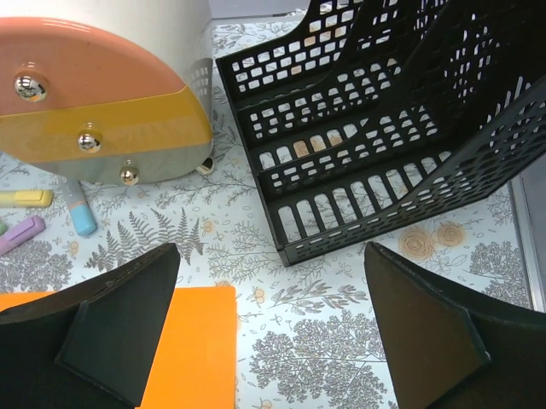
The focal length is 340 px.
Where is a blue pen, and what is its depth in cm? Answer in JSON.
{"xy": [84, 223], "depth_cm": 42.8}
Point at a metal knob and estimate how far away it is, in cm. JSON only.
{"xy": [31, 89], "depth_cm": 25.2}
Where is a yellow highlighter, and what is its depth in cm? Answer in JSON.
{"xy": [10, 198], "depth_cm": 45.9}
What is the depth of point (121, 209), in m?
0.449
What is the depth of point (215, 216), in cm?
42.9
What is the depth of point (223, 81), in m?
0.410
